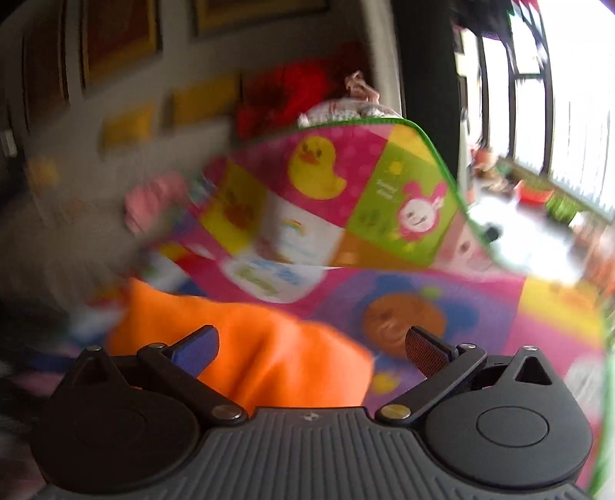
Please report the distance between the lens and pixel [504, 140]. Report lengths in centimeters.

257.8 cm.

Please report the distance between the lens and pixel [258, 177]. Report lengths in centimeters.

63.0 cm.

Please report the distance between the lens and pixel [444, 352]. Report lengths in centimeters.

9.4 cm.

